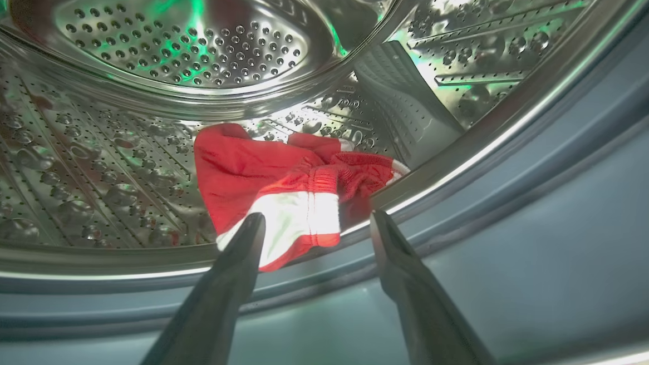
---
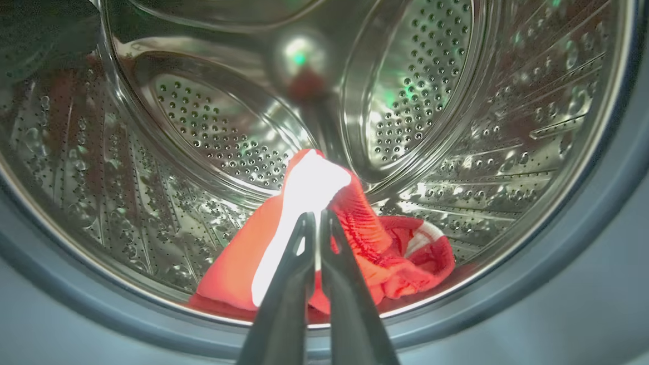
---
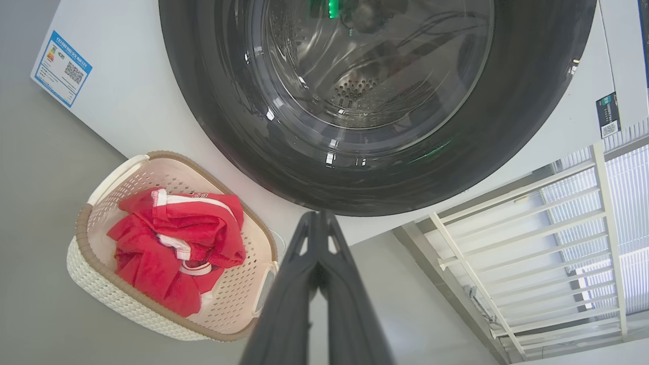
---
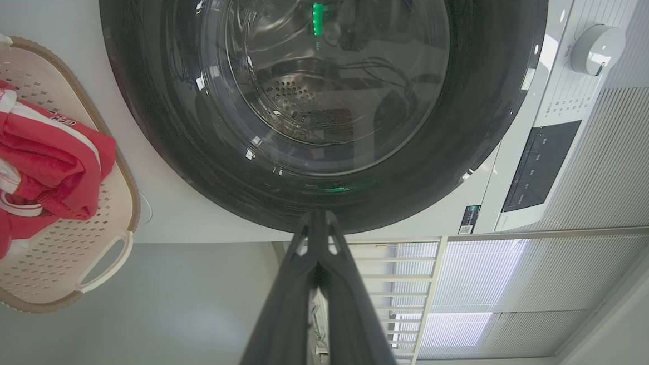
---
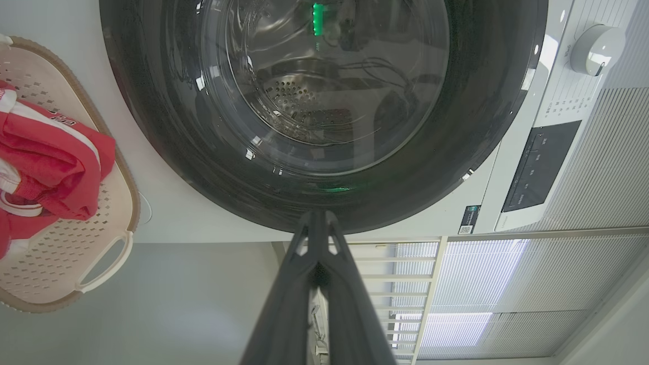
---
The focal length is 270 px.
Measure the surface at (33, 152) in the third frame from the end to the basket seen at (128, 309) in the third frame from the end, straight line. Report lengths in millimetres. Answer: About 301 millimeters apart.
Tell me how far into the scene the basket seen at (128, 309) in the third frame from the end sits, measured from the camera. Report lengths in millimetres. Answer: Roughly 340 millimeters from the viewpoint.
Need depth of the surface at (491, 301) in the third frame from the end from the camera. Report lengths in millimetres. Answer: 2081 millimeters from the camera.
